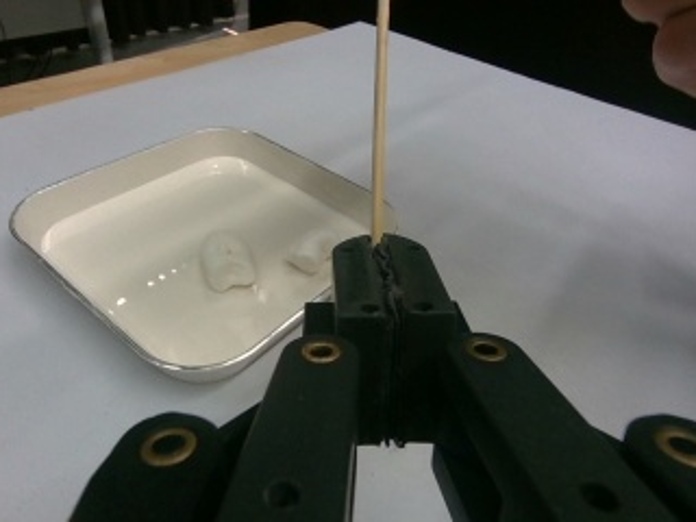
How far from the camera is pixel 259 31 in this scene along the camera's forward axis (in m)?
0.546

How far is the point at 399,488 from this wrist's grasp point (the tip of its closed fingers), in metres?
0.089

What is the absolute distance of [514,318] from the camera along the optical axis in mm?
234

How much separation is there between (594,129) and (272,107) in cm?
28.3

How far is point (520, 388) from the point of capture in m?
0.066

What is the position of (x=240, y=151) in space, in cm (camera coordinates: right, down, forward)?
(-7.0, -7.1, 30.1)

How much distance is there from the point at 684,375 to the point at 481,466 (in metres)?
0.209

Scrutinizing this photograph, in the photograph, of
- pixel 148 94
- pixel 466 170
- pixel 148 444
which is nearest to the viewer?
pixel 148 444

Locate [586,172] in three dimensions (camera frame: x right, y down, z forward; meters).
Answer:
(0.178, -0.066, 0.359)

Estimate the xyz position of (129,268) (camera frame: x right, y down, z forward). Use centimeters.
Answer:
(-10.5, 0.4, 22.1)

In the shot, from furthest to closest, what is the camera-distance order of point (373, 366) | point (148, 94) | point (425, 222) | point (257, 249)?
point (148, 94) > point (425, 222) > point (257, 249) > point (373, 366)

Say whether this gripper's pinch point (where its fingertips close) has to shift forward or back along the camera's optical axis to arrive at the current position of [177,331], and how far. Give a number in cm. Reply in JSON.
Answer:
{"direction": "forward", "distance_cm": 8.5}

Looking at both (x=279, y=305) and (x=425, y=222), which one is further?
(x=425, y=222)

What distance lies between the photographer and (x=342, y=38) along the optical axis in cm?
52.9

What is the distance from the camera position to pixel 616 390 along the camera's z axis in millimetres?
210

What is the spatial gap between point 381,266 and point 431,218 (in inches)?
7.74

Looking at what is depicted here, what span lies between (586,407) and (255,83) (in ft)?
1.138

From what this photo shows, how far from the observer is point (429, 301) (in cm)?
8.2

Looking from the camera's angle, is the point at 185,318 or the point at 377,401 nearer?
the point at 377,401

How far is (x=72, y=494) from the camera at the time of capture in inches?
5.78

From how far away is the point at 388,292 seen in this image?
0.089 metres

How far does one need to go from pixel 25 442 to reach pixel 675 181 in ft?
1.430

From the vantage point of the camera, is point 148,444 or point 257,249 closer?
point 148,444

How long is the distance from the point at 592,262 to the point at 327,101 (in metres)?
0.239

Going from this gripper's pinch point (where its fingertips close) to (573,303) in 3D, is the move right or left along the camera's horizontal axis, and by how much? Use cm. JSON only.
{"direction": "right", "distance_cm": 11.0}

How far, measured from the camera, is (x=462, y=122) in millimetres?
396

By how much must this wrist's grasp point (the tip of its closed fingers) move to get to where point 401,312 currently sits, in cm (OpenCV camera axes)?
(0.3, 0.2, -3.1)
